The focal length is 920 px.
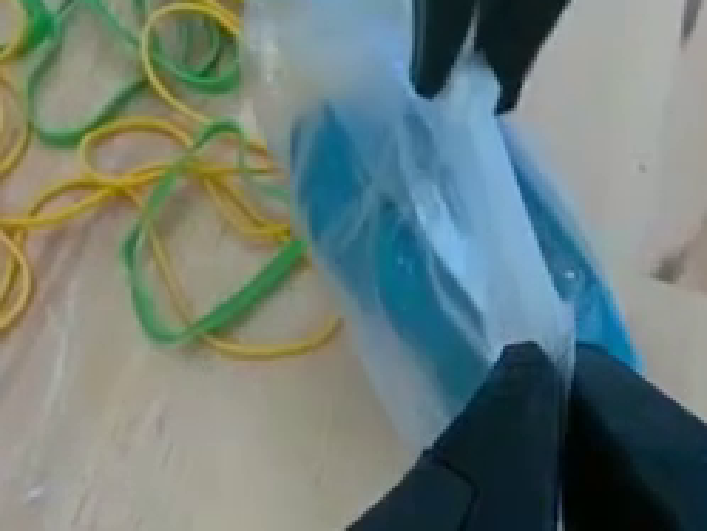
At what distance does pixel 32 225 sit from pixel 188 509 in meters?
0.095

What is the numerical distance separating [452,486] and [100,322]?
0.209 m

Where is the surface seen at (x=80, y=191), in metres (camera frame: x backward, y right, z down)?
(-0.282, -0.080, -0.022)

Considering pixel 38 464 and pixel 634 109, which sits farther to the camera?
pixel 634 109

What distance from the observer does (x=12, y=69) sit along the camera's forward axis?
11.77 inches

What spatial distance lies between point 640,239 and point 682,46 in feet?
0.262

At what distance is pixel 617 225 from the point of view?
10.94 inches

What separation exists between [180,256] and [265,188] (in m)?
0.032

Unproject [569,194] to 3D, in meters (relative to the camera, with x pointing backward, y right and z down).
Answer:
(-0.282, 0.068, -0.022)

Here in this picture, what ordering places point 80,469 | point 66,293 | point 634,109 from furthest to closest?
point 634,109 > point 66,293 > point 80,469

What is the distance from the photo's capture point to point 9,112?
0.961ft

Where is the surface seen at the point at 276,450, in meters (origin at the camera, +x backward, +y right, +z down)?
(-0.250, -0.019, 0.049)

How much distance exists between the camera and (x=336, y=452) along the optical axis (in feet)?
0.817

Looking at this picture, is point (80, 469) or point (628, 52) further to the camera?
point (628, 52)

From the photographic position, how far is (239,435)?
251mm

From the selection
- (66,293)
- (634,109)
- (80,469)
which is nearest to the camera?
(80,469)

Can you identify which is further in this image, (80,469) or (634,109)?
(634,109)

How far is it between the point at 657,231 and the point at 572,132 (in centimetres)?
4.3

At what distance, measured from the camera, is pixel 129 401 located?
255 mm

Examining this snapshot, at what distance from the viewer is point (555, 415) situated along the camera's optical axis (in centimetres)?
8.5

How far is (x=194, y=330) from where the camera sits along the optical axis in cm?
26.1

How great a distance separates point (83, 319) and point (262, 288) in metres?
0.049

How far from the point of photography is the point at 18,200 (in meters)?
0.280
